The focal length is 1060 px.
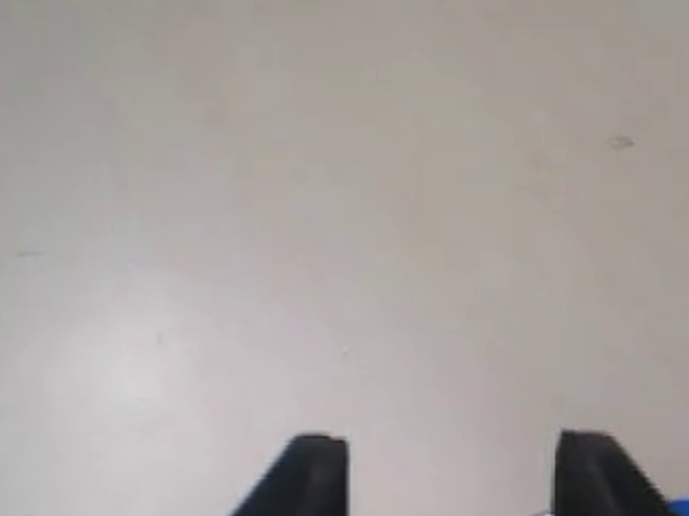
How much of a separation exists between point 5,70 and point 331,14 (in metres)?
0.129

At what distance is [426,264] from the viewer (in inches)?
13.35

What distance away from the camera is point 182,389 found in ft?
1.010

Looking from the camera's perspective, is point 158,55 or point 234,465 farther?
point 158,55

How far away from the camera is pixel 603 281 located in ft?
1.083

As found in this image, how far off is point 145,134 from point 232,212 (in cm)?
5.5

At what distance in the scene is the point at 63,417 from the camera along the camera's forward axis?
0.303m

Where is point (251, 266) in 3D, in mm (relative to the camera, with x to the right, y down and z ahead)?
(-29, 3, 342)

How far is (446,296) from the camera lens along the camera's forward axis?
329mm

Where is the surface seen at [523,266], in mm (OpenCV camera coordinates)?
(57, 3, 336)

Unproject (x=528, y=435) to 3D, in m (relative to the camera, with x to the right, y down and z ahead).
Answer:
(0.050, 0.049, 0.290)

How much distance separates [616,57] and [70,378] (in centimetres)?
24.3

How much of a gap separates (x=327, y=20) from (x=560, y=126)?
0.115 meters

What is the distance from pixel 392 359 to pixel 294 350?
29 millimetres

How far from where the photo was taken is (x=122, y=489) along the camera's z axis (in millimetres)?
286

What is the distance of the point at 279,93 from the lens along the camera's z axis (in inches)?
16.07

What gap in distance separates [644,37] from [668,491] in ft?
0.720

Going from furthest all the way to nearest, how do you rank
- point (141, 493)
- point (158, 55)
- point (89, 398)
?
point (158, 55), point (89, 398), point (141, 493)

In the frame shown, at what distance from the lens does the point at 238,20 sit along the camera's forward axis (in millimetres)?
445

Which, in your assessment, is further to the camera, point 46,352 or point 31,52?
point 31,52

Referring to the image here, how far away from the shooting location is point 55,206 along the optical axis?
36.7 cm

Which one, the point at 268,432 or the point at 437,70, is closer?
the point at 268,432

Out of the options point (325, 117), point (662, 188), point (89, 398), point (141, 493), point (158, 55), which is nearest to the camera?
point (141, 493)
